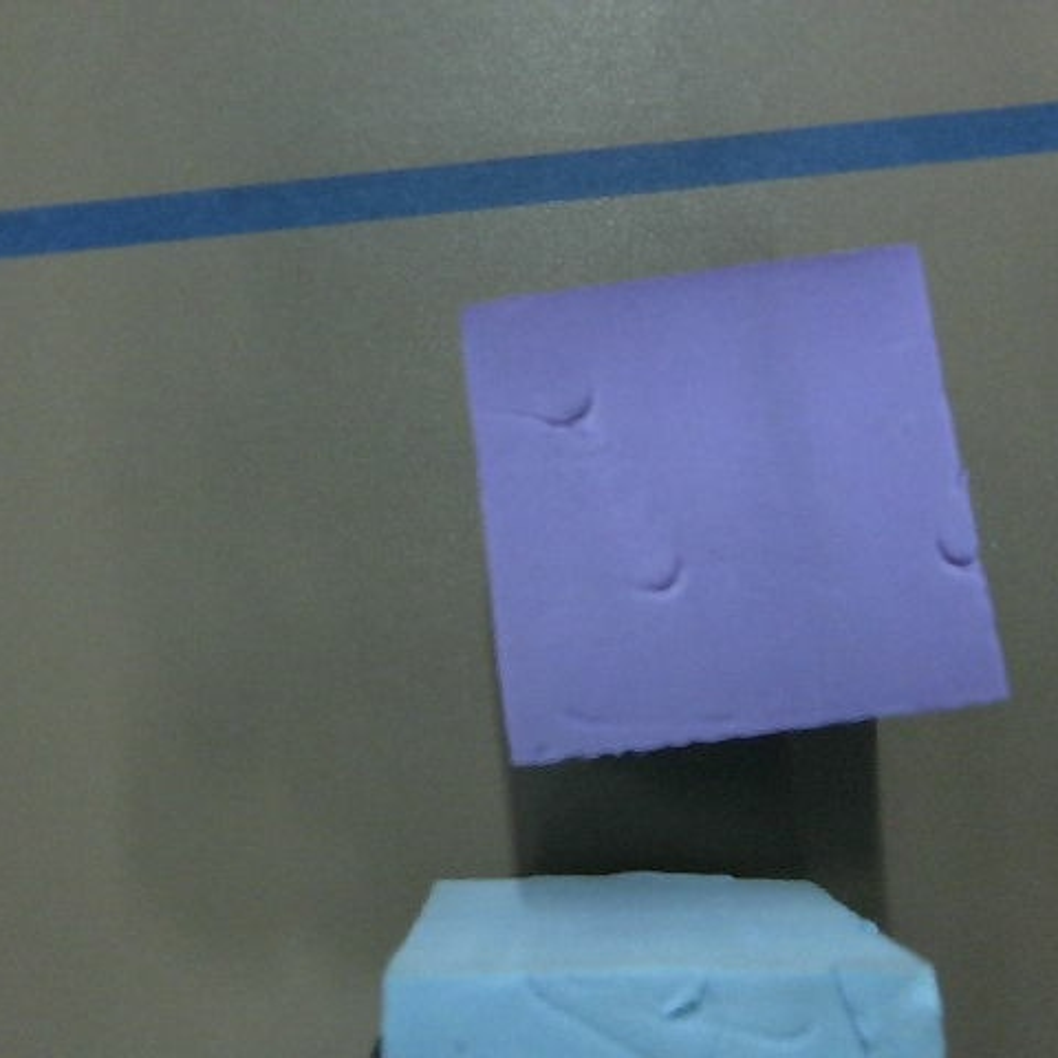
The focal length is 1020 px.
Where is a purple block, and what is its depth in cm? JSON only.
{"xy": [724, 510], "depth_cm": 12.7}
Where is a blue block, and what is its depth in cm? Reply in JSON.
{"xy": [657, 970], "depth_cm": 11.9}
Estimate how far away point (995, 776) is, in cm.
18.2
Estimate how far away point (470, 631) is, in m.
0.188
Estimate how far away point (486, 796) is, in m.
0.184
